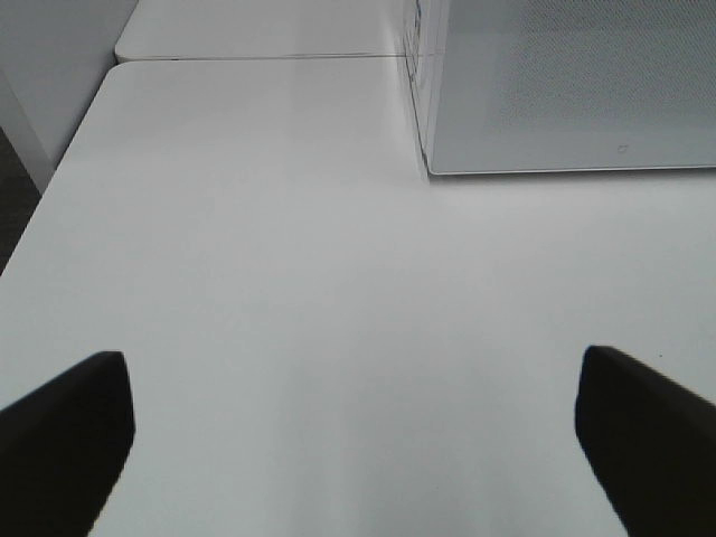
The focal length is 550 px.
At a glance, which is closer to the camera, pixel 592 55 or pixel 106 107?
pixel 592 55

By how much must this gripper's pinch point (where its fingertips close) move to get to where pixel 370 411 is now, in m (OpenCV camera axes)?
(0.010, 0.076, 0.236)

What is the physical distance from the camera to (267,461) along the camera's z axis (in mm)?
336

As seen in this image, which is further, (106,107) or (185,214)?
(106,107)

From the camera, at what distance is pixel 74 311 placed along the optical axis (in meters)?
0.420

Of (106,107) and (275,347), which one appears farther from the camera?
(106,107)

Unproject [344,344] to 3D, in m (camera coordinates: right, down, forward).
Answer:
(-0.009, 0.071, 0.393)

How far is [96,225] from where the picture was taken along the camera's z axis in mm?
486

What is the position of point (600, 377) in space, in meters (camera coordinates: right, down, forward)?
(0.049, 0.027, 0.113)

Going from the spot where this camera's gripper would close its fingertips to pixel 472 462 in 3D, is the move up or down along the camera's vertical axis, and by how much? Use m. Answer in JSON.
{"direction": "down", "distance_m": 0.099}

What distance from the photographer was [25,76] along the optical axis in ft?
1.682

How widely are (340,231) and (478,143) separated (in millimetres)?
140

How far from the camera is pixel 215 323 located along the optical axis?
0.408 m

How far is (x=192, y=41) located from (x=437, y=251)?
46.3 centimetres

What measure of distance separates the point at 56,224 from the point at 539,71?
426mm

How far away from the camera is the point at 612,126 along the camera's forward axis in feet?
1.526

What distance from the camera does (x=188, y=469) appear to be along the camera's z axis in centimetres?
33.5

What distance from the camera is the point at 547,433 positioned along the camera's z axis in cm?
34.5

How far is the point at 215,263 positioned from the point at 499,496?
0.269 meters

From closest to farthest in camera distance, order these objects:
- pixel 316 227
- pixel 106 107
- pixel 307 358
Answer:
pixel 307 358 < pixel 316 227 < pixel 106 107

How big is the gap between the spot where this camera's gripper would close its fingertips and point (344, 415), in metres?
0.248

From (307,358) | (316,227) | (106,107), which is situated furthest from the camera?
(106,107)

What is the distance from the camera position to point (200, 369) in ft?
1.251

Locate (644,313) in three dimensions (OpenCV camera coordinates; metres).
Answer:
(0.206, 0.050, 0.398)

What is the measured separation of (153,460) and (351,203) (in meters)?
0.258

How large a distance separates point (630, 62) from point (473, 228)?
0.563 ft

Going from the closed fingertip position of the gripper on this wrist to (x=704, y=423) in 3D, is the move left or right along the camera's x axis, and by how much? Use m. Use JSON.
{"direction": "right", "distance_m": 0.054}
